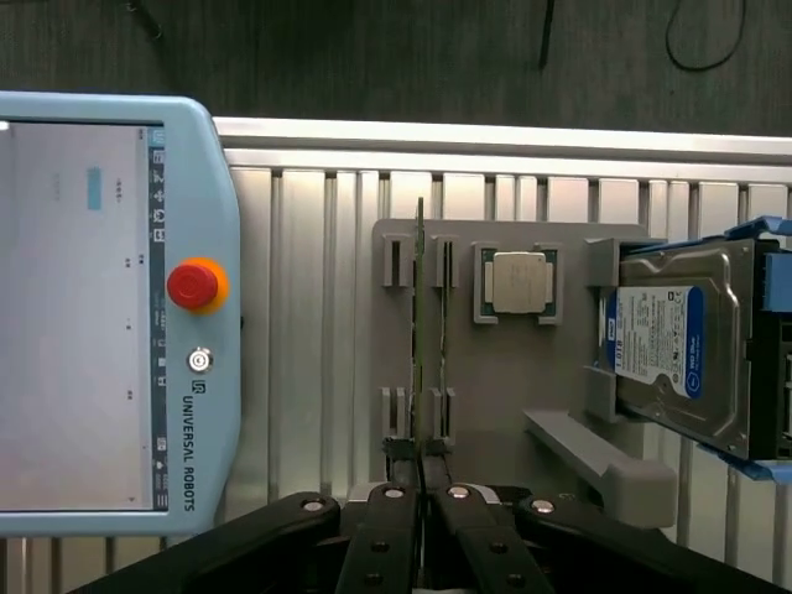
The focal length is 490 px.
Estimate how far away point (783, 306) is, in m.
0.214
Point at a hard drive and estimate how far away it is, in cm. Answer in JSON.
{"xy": [681, 345], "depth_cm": 26.4}
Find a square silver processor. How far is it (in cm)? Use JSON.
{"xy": [516, 282], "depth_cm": 34.8}
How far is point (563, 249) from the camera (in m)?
0.352
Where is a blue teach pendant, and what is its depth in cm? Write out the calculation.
Location: (113, 311)
Opposite edges: (120, 95), (120, 535)
Size in the image = 535 - 95 = 440 px
Actual size: about 29.3 cm
Depth = focal length * actual size / size in the image = 490 * 29.3 / 440 = 32.6 cm
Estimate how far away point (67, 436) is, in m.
0.329
